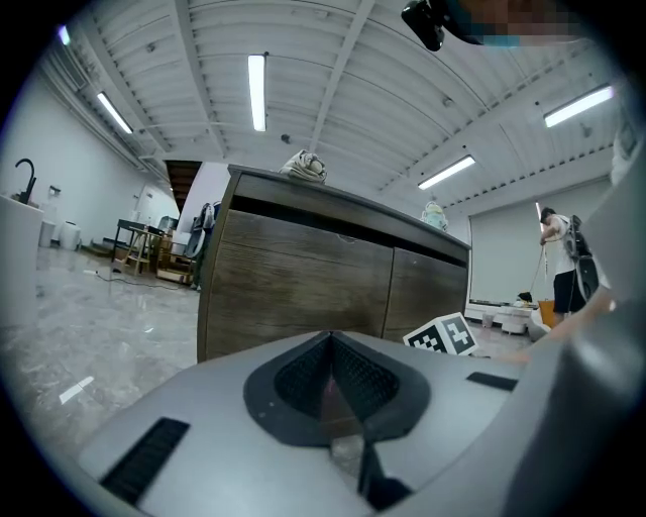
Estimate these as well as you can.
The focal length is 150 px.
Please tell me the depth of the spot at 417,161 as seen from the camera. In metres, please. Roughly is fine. 2.29 m
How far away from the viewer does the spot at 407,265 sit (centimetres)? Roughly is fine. 36 cm
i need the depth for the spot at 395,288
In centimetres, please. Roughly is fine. 35 cm
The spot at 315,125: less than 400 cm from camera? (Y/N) Y
